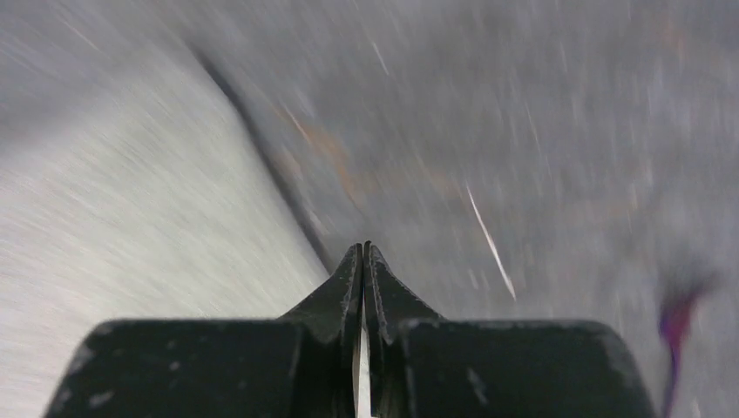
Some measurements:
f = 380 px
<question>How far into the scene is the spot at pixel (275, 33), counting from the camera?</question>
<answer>~6.0 in</answer>
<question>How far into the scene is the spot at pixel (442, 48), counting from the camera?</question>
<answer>~6.7 in</answer>
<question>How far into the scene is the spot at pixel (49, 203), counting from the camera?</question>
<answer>~6.0 in</answer>
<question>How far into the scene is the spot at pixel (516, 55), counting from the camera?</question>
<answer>~7.0 in</answer>
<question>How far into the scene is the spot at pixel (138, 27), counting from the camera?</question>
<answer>~5.6 in</answer>
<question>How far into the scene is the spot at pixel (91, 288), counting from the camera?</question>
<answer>~6.5 in</answer>
